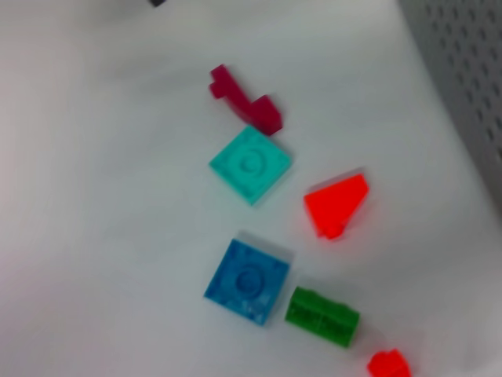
Which is at a greater distance from the camera, the teal block located at (252, 162) or the green block located at (328, 318)? Format: JSON
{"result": "teal block"}
What does the blue block located at (246, 283) measure across (mm)? Format: JSON
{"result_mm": 31}
Not the length, the width: how wide is the teal block located at (252, 162) (mm)? Format: JSON
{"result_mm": 32}
Before I go further, how long is the green block located at (328, 318) (mm)? Format: JSON
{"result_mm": 31}
Width of the green block located at (328, 318) please. (in mm) Format: JSON
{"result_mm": 16}
Give the 3D distance separating the green block located at (328, 318) and the blue block located at (246, 283). (in mm) Format: JSON
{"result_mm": 41}
